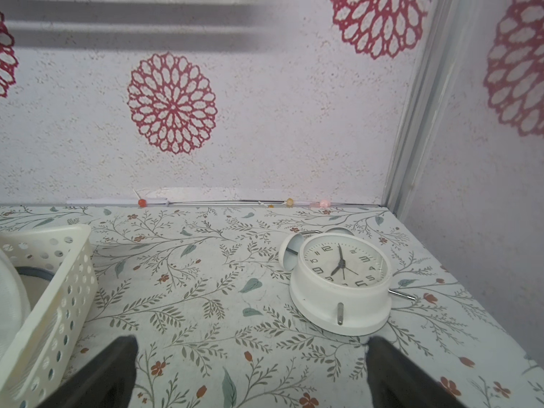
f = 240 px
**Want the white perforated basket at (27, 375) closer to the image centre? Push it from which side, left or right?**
left

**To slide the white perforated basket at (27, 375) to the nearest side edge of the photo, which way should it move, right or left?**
left

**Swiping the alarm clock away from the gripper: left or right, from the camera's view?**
right

